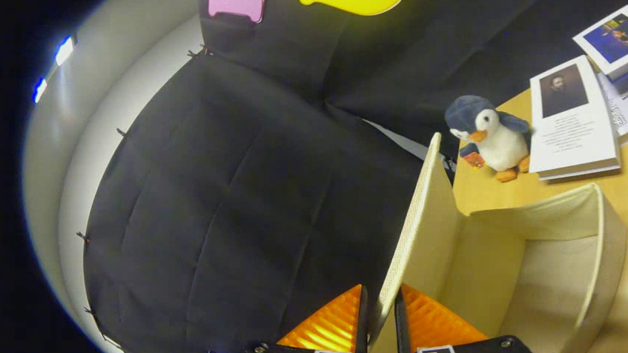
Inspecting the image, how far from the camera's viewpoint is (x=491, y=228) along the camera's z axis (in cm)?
25.9

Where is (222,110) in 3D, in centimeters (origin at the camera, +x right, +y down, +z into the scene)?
(-43.6, -34.1, 102.8)

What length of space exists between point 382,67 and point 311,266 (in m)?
0.87

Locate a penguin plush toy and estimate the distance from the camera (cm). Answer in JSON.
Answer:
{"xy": [493, 135], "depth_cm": 36.2}

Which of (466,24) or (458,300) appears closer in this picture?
(458,300)

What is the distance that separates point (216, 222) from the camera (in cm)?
85.1

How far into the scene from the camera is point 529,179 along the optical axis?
359 millimetres

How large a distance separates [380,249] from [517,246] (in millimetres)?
685

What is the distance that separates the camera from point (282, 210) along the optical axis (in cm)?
91.7

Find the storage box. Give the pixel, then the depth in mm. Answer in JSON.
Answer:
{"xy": [563, 261], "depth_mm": 187}

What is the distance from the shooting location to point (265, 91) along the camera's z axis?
3.553 feet

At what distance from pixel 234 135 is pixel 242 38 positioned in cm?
53.8

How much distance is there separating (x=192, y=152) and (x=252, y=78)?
49.4cm

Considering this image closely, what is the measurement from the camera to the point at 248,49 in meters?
1.00

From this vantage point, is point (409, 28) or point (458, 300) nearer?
point (458, 300)

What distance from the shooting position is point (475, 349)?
4.6cm

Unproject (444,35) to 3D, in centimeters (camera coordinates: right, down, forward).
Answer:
(32.8, -47.0, 50.6)

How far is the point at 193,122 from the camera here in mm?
985

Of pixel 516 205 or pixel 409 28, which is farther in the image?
pixel 409 28
